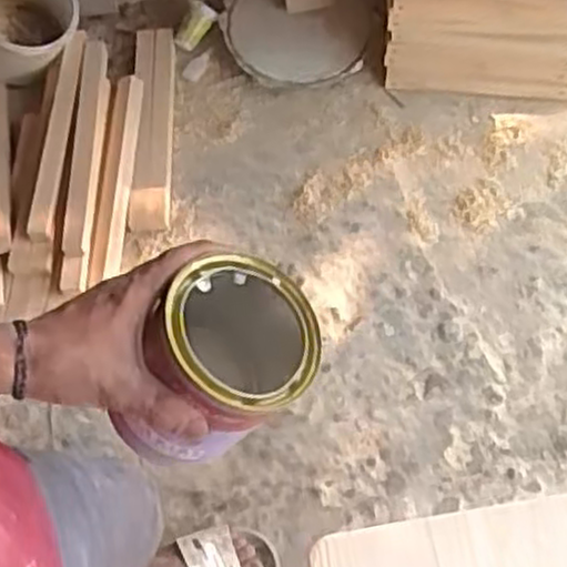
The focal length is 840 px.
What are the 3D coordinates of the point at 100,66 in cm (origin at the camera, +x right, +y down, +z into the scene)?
(-34.9, -41.6, 159.6)

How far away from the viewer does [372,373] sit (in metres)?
1.398

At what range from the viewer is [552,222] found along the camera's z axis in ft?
4.941

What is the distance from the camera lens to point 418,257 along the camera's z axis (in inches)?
57.76

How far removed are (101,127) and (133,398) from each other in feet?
3.788

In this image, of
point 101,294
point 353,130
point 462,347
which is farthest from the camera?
point 353,130

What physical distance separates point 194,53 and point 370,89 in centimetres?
35.7

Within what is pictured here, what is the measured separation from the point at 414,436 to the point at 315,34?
2.641 feet

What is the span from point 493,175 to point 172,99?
63.3cm

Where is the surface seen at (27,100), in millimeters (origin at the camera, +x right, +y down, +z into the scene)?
(-491, -352, 1606)

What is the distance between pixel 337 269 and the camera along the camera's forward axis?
1.465 m

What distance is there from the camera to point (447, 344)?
55.71 inches

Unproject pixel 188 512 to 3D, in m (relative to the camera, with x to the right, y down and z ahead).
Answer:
(-0.149, 0.357, 1.321)

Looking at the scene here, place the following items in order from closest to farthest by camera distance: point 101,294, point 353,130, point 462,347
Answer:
1. point 101,294
2. point 462,347
3. point 353,130

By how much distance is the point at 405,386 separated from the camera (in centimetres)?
139.2

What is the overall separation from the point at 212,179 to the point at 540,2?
657 mm

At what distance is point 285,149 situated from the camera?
1.585m

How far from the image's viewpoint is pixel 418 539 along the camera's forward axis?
0.593 metres

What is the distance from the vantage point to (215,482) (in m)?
1.340

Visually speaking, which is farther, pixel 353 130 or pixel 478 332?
pixel 353 130

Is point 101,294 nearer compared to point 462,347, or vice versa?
point 101,294

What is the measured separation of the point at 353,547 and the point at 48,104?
1206 mm
